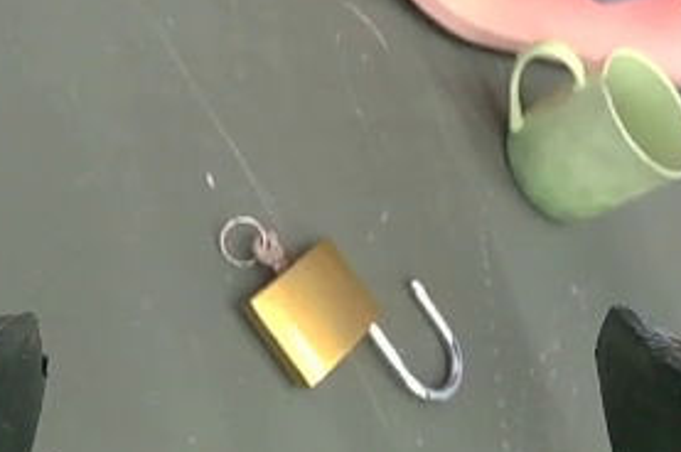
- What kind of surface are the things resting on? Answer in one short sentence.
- They are resting on a flat, dark grey surface with scratches and pale marks.
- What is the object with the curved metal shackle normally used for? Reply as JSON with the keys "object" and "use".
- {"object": "padlock", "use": "locking things such as doors, gates or boxes shut"}
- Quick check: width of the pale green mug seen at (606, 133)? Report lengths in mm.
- 119 mm
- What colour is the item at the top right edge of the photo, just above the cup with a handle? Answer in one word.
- Pink
